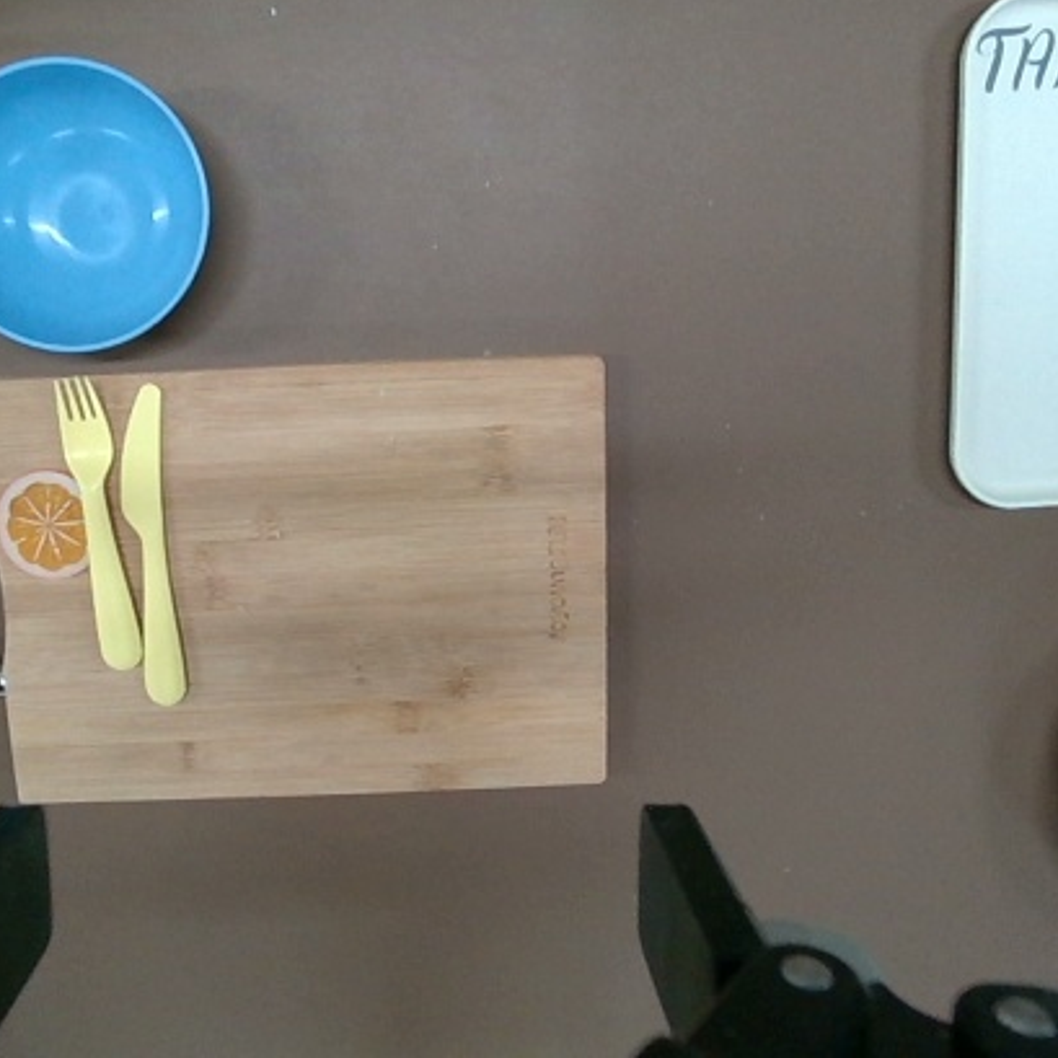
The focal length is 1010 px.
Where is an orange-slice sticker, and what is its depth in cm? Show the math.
Location: (42, 521)
Opposite edges: (33, 474), (47, 577)
Apparent size = √((47 − 33)² + (577 − 474)²) = 104 px
Real size ≈ 5.6 cm
Depth = focal length × real size / apparent size = 1010 × 5.6 / 104 = 54.4 cm
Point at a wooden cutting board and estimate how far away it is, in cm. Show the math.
Location: (386, 529)
Opposite edges: (5, 591), (604, 569)
Apparent size = √((604 − 5)² + (591 − 569)²) = 599 px
Real size ≈ 32.4 cm
Depth = focal length × real size / apparent size = 1010 × 32.4 / 599 = 54.6 cm
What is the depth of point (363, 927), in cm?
58.4
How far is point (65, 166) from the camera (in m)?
0.501
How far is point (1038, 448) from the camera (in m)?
0.535
